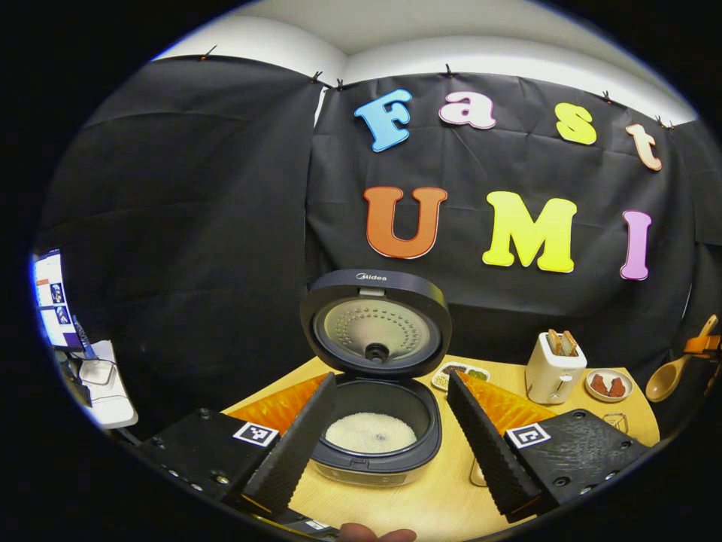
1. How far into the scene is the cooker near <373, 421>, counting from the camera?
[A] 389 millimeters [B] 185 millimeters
A
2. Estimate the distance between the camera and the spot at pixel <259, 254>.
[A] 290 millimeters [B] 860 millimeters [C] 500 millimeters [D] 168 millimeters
B
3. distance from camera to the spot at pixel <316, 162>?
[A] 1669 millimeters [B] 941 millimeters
B
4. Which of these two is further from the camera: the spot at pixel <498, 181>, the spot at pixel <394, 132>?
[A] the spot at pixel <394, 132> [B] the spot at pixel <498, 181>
A
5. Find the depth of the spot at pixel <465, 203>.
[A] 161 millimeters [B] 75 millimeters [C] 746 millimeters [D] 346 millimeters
C
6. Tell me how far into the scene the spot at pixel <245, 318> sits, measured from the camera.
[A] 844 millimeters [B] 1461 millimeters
A
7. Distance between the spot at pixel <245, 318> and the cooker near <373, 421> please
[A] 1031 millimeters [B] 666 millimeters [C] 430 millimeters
B
